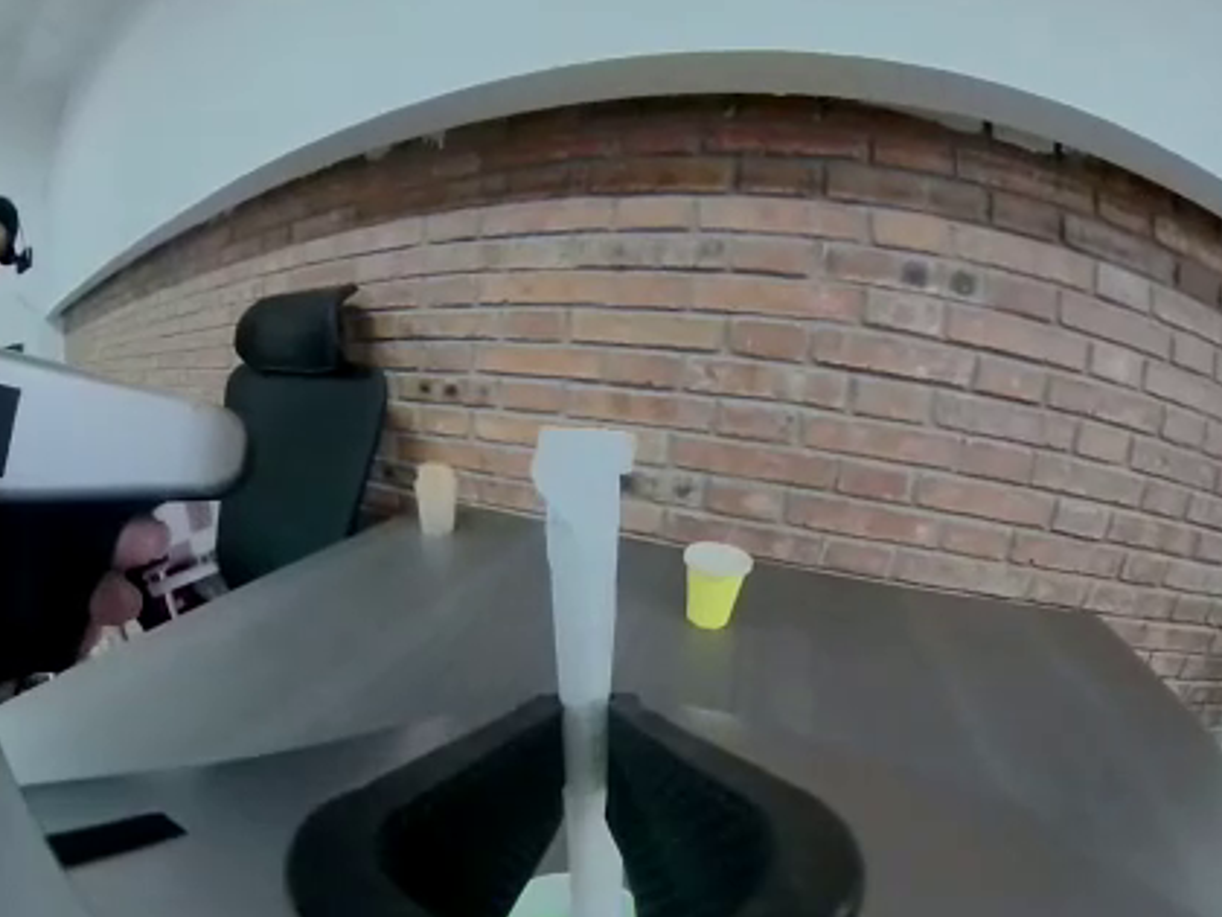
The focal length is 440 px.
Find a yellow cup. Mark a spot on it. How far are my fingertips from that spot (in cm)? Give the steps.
Where the fingertips would meet: pixel (558, 688), depth ≈ 10.7 cm
Yellow cup: pixel (717, 569), depth ≈ 43.5 cm
Forward = object depth − fingertip depth = 43.5 − 10.7 = 32.8 cm
Right of the fingertips ≈ 14.1 cm
Down from the fingertips ≈ 3.7 cm
Total distance = √(forward² + right² + down²) = √(32.8² + 14.1² + 3.7²) = 35.9 cm
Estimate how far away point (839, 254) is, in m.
0.487
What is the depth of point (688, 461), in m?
0.621
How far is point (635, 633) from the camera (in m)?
0.441
